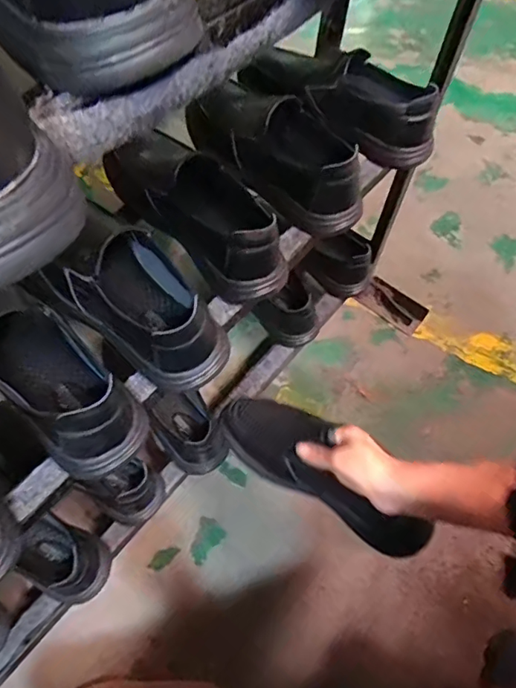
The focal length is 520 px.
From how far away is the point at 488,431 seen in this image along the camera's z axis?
93.5 centimetres

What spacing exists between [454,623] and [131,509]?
0.492 m

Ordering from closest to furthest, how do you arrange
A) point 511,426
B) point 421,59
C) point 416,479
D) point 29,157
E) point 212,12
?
point 29,157 → point 212,12 → point 416,479 → point 511,426 → point 421,59

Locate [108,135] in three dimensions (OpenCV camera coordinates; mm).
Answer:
(-70, -98, 245)

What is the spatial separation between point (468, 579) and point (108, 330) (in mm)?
651

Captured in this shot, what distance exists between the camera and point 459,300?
108.0 cm

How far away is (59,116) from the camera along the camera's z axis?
228 millimetres

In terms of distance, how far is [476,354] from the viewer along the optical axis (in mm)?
995

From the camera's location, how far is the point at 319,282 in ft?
3.046

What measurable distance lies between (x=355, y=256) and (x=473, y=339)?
1.000ft

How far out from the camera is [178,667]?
28.50 inches

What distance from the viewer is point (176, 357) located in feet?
1.492

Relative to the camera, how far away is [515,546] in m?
0.422

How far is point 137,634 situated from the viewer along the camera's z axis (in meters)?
0.736

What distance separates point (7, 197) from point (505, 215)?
4.161 ft

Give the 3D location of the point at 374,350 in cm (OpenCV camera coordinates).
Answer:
(22.0, 1.2, 98.4)

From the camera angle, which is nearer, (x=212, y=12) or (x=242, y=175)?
(x=212, y=12)

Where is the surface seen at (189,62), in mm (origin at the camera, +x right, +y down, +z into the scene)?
(-34, -140, 258)

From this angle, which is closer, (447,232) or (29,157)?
(29,157)

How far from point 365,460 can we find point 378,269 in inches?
26.54

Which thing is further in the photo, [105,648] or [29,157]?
[105,648]

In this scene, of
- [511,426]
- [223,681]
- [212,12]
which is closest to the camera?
[212,12]

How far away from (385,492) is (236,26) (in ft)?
1.289
